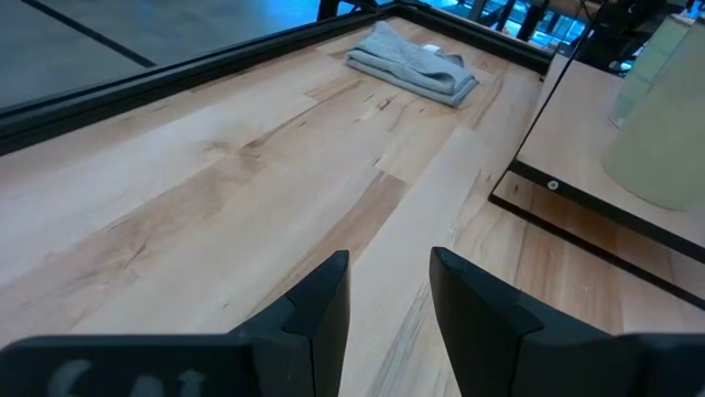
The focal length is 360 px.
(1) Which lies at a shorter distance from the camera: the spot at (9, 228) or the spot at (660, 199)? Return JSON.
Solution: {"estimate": "spot at (9, 228)"}
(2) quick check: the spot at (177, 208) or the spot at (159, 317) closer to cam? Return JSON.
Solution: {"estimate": "spot at (159, 317)"}
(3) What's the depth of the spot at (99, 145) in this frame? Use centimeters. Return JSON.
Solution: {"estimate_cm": 25.8}
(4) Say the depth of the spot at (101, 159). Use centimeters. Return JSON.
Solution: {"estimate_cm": 24.8}
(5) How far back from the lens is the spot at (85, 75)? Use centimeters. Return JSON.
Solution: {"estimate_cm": 179.8}
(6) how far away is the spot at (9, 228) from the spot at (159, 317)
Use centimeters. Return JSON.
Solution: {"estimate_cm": 10.3}
